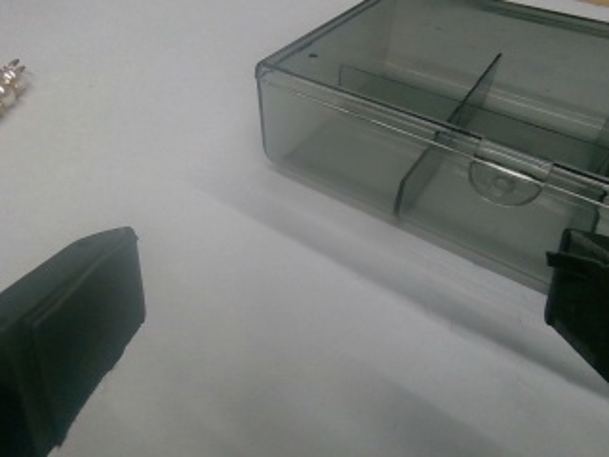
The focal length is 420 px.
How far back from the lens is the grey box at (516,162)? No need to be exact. 112 mm
